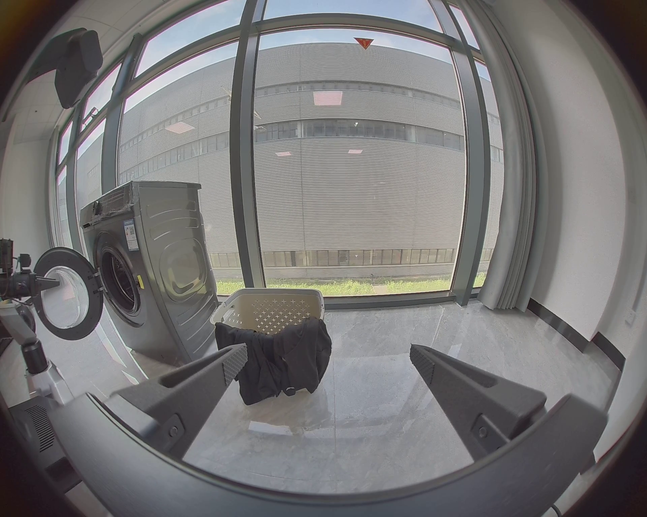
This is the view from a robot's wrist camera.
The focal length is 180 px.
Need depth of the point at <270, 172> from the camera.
Approximately 954 mm.
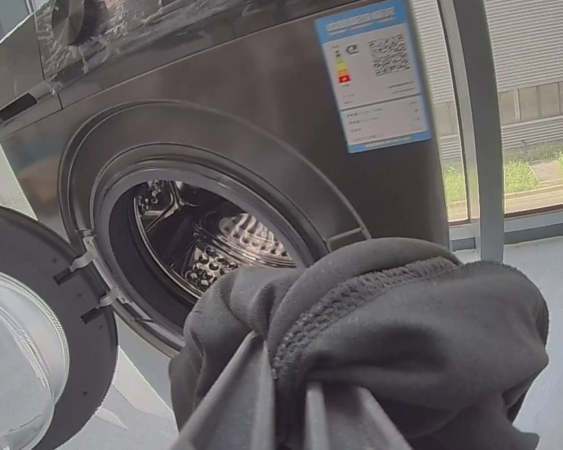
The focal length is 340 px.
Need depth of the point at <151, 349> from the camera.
Approximately 591 mm.
